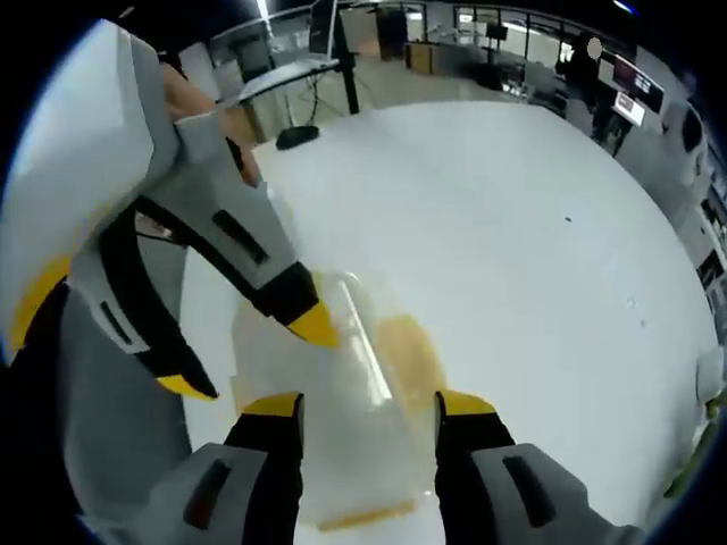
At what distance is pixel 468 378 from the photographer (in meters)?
0.190

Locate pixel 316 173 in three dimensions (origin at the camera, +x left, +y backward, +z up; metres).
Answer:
(0.086, -0.369, 0.179)

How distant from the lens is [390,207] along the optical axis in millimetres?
306

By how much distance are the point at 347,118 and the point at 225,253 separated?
572 mm

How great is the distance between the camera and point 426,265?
255mm

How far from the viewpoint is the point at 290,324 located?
10.2cm

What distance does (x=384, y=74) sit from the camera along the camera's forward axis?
2.909 metres

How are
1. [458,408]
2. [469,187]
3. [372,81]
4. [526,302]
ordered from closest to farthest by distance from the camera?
[458,408], [526,302], [469,187], [372,81]

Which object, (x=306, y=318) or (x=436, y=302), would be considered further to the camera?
(x=436, y=302)

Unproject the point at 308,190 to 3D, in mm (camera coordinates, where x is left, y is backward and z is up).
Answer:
(91, -346, 138)

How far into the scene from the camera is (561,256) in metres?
0.240

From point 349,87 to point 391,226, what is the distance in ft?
2.154

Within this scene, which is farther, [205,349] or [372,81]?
[372,81]

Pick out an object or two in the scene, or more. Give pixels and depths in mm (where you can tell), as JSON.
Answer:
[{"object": "container", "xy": [341, 432], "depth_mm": 178}, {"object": "yellow latch", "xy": [403, 346]}, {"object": "wide tabletop", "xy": [511, 227], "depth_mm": 271}]

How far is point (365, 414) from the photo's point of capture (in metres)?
0.184

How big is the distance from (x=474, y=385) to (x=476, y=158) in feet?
1.207

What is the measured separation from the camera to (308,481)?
0.153m

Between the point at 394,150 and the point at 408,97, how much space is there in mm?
2883
